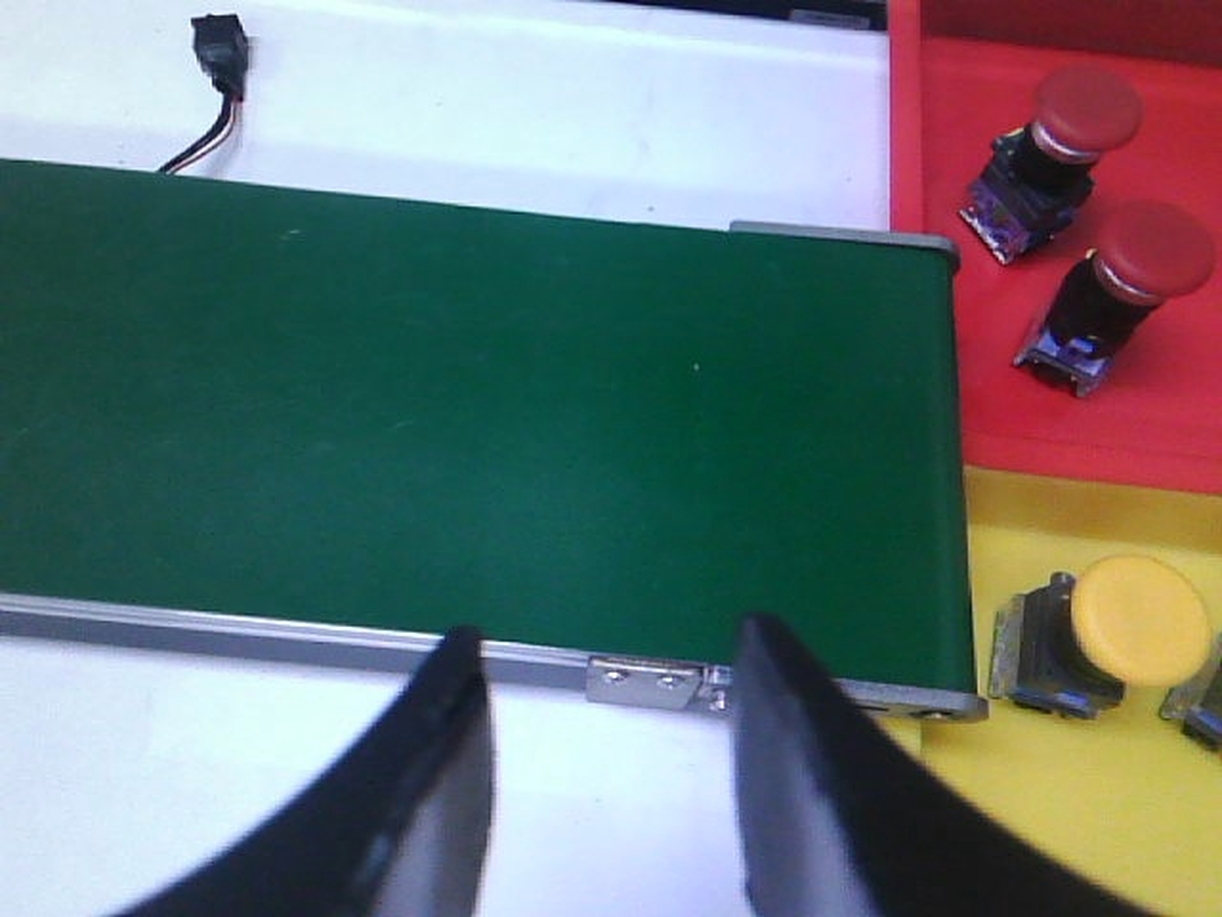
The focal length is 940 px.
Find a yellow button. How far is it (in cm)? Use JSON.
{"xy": [1138, 616], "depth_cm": 26.9}
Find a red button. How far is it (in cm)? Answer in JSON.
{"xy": [1089, 106], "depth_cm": 34.5}
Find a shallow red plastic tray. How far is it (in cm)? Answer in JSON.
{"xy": [969, 58], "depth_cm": 45.3}
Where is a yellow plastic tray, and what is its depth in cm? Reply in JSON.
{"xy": [1114, 793], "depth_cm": 32.2}
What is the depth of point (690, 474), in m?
0.29
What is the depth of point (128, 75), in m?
0.43
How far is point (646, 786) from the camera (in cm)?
31.8
